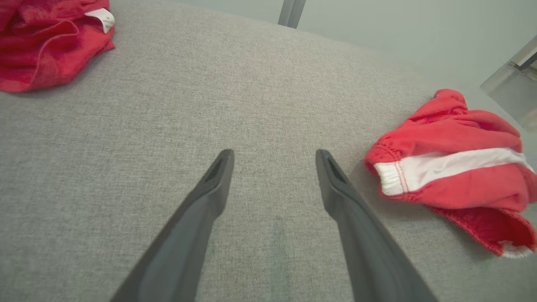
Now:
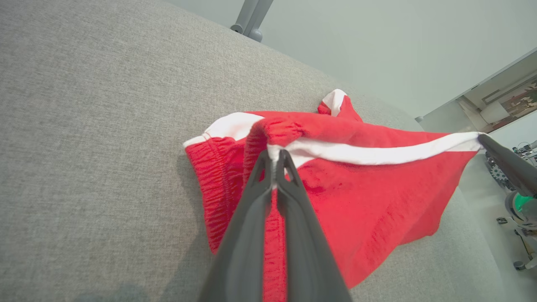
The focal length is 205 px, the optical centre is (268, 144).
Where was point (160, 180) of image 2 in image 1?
[263, 96]
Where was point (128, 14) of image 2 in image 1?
[215, 18]
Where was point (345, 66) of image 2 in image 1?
[382, 48]
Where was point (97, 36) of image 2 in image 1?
[204, 29]
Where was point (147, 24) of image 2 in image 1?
[228, 22]
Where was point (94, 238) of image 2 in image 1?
[235, 120]
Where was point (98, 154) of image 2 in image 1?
[226, 83]
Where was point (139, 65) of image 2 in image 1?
[232, 42]
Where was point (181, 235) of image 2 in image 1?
[283, 124]
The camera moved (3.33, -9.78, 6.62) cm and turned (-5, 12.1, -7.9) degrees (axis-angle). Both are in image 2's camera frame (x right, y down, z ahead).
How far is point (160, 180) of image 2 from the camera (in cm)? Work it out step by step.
Match in image 1: (263, 96)
Lens distortion: small
With the camera's turn undone = (263, 96) rotated by (5, -12.1, 7.9) degrees = (227, 72)
Shift in y = 72 - 180 = -108 px
Pixels from centre = 72 - 144 = -72 px
Depth = (focal length * move down - pixels from centre * move ahead) / shift = (205 * (-9.78) - (-72) * 6.62) / (-108) = (-2004.9 - (-476.64)) / (-108) = -1528.26 / (-108) = 14.2 cm
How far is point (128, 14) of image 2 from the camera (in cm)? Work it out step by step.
Match in image 1: (215, 18)
Lens distortion: too large to triangulate
Estimated depth: about 20.8 cm
